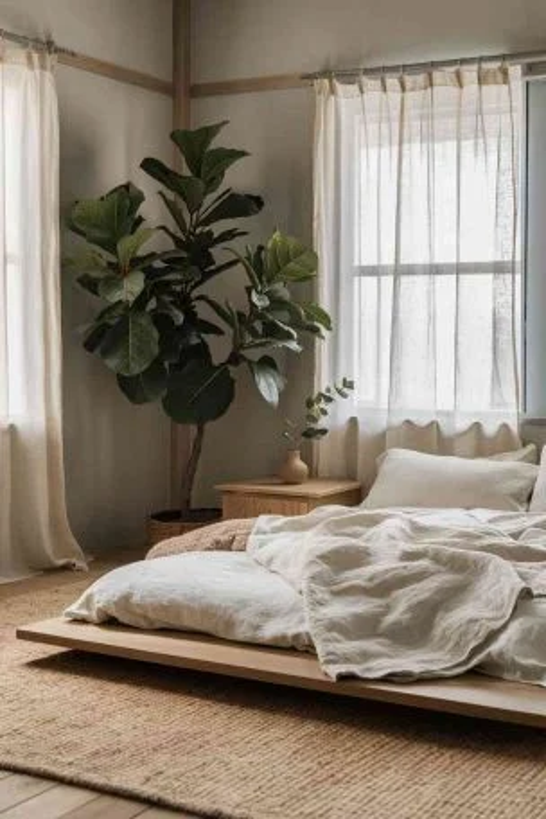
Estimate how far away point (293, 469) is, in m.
5.934
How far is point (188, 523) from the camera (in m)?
6.141
